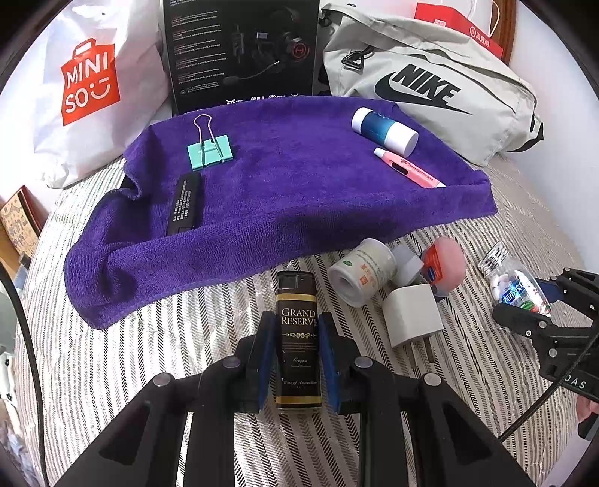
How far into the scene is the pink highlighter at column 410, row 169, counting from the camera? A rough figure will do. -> 19 centimeters
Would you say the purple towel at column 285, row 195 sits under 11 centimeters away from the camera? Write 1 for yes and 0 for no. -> 0
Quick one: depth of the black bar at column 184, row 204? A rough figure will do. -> 15 centimeters
